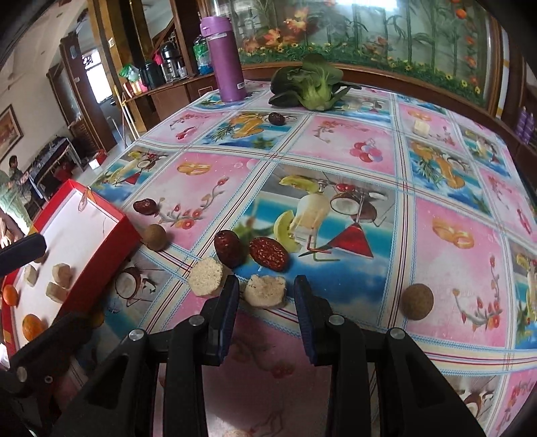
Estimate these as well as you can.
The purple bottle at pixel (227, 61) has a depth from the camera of 33.1 centimetres.
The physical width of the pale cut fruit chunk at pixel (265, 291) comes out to 2.4 centimetres.
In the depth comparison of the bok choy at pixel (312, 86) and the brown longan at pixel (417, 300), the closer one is the brown longan.
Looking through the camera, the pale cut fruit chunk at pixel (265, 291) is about 11.5 centimetres away.
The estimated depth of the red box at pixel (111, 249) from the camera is 13.4 centimetres.
